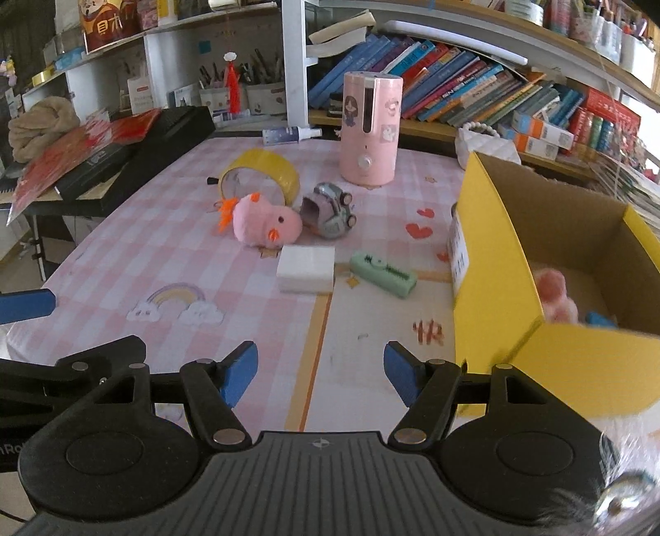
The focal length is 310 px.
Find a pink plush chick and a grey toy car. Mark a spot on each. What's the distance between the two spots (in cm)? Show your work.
Pink plush chick: pixel (266, 225), depth: about 30.5 cm
Grey toy car: pixel (330, 212), depth: about 31.1 cm
Gap across the image: about 6.6 cm
Depth gap = 31.1 - 30.5 = 0.6 cm
Distance = sqrt(gap across the image^2 + depth gap^2) = sqrt(6.6^2 + 0.6^2) = 6.6 cm
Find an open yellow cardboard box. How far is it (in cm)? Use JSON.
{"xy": [495, 256], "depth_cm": 18.1}
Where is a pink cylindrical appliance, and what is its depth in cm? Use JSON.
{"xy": [371, 132], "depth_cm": 37.4}
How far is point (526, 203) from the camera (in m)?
0.269
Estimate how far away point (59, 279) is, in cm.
29.7
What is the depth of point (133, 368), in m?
0.076
